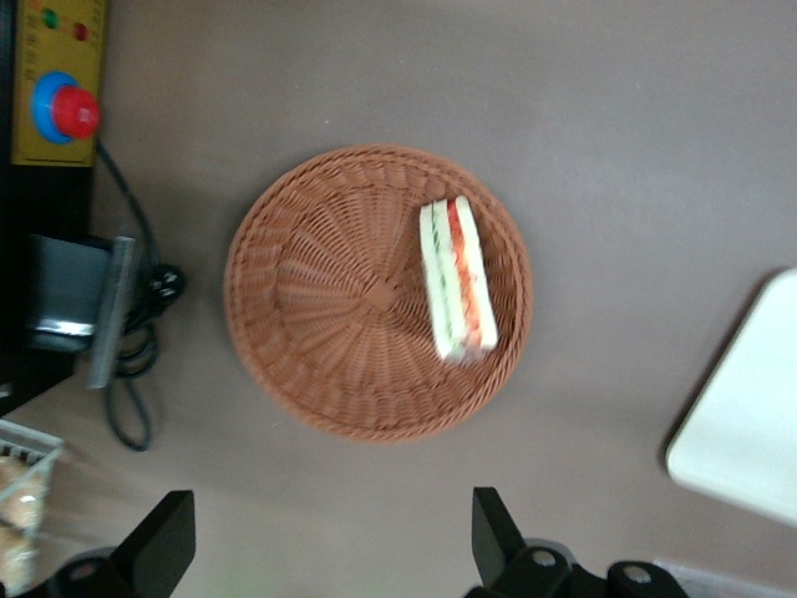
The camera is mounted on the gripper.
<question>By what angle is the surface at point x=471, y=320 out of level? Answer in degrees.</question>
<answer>36</answer>
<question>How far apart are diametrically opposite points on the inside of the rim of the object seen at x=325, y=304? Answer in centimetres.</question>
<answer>27.2</answer>
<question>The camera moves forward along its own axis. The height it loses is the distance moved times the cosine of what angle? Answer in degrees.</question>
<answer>14</answer>
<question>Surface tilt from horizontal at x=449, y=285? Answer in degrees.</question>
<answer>44</answer>
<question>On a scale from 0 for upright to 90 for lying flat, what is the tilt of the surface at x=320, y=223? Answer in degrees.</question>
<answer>79</answer>
